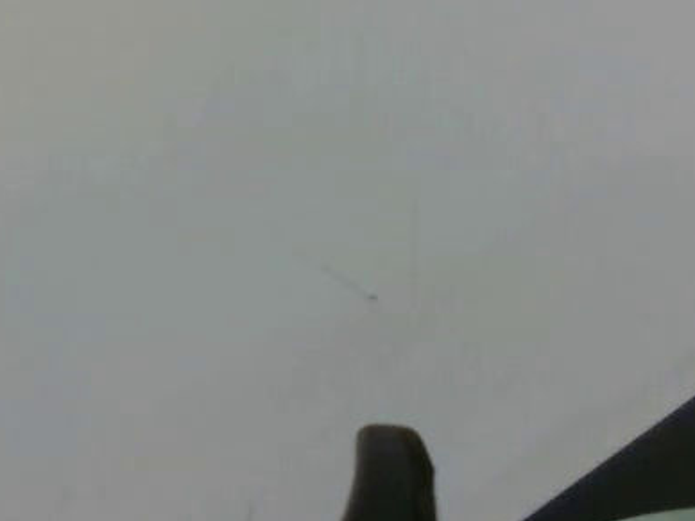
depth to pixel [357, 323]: 24.9 inches
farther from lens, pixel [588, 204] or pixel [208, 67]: Pixel [588, 204]
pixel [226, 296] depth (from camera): 22.2 inches
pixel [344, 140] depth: 22.6 inches
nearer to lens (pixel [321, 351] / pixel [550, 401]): Pixel [321, 351]
